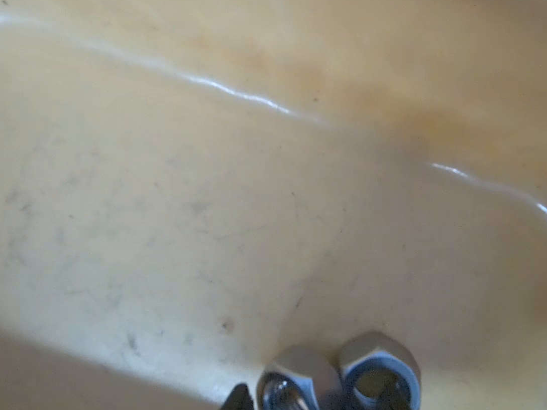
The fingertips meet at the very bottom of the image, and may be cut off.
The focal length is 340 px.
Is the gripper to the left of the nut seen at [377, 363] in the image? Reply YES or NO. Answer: YES.
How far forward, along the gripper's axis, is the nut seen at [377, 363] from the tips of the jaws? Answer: About 0.4 in.
